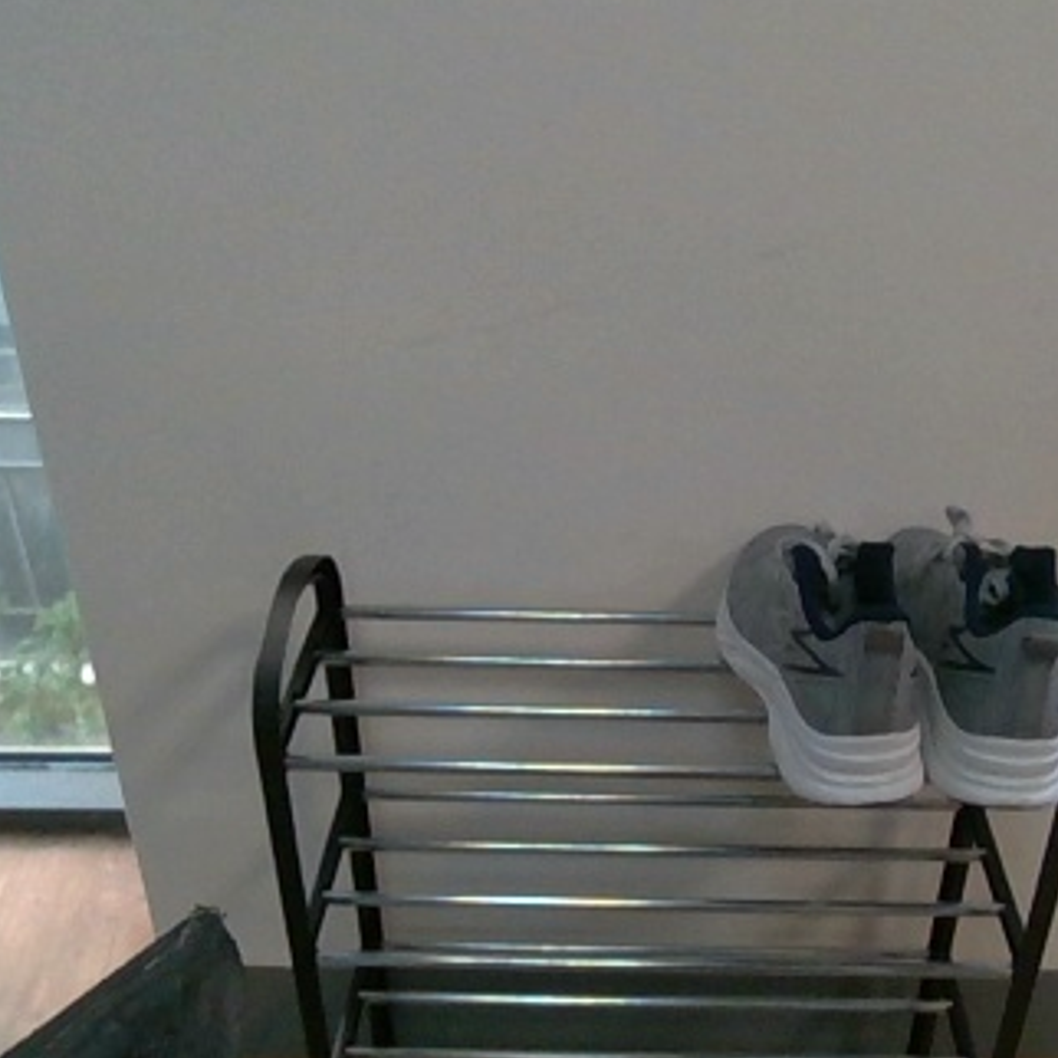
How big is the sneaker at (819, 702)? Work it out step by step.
Physical size ≈ 15.2 cm
Endpoints: (805, 531), (828, 803)
Size in pixels = √((828 − 805)² + (803 − 531)²) = 273 px
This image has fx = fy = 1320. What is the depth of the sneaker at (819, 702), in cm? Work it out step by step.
Depth = focal length × physical size / size in pixels = 1320 × 15.2 / 273 = 73.5 cm
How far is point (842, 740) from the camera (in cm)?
69.7
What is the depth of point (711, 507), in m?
0.799
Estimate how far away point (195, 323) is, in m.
0.730
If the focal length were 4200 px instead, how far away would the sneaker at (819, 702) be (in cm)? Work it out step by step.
Depth = focal length × physical size / size in pixels = 4200 × 15.2 / 273 = 233.8 cm
